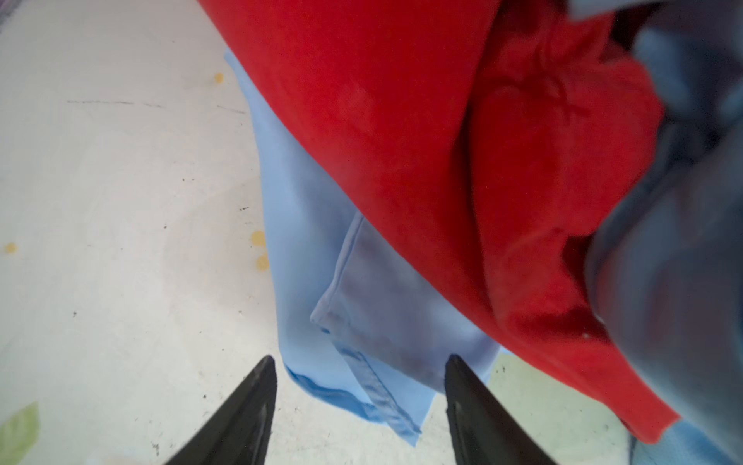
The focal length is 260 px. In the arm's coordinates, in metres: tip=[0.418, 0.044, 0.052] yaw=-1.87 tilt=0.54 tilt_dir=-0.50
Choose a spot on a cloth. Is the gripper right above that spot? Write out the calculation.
Cloth: pixel (352, 281)
Going straight down, the gripper lands at: (358, 362)
Gap right in the image ≈ -0.003 m
Gap up in the image ≈ 0.031 m
Image right, in the arm's axes = (cos(yaw), sin(yaw)) = (cos(-1.87), sin(-1.87)) = (-0.295, -0.956)
Image up, in the arm's axes = (-sin(yaw), cos(yaw)) = (0.956, -0.295)
Move = gap right × image right + gap up × image up = -0.003 × (-0.295, -0.956) + 0.031 × (0.956, -0.295) = (0.031, -0.006) m
New position = tip + move = (0.418, 0.044) + (0.031, -0.006) = (0.449, 0.038) m
Distance to move = √(0.031² + (-0.006)²) = 0.032 m
Lined up (within 0.02 m)? 0.032 ≥ 0.02, so no
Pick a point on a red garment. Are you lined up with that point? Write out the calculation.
Red garment: pixel (370, 74)
Going straight down, the gripper lands at: (358, 362)
Gap right in the image ≈ -0.003 m
Gap up in the image ≈ 0.075 m
Image right, in the arm's axes = (cos(yaw), sin(yaw)) = (cos(-1.87), sin(-1.87)) = (-0.295, -0.956)
Image up, in the arm's axes = (-sin(yaw), cos(yaw)) = (0.956, -0.295)
Move = gap right × image right + gap up × image up = -0.003 × (-0.295, -0.956) + 0.075 × (0.956, -0.295) = (0.073, -0.019) m
New position = tip + move = (0.418, 0.044) + (0.073, -0.019) = (0.491, 0.025) m
Distance to move = √(0.073² + (-0.019)²) = 0.075 m
Lined up (within 0.02 m)? 0.075 ≥ 0.02, so no
